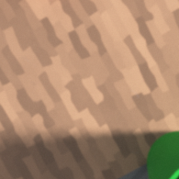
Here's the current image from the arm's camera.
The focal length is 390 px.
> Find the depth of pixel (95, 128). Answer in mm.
355 mm
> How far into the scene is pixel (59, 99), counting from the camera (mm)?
351 mm
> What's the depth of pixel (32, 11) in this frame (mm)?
339 mm
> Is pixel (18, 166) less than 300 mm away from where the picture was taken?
no
